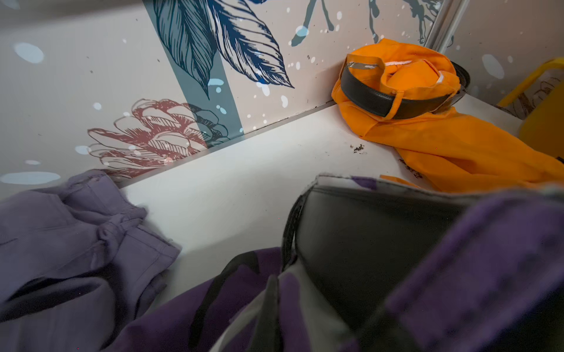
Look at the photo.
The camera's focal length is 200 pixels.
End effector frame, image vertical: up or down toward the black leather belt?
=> up
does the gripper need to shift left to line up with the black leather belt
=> No.
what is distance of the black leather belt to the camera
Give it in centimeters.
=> 33.6
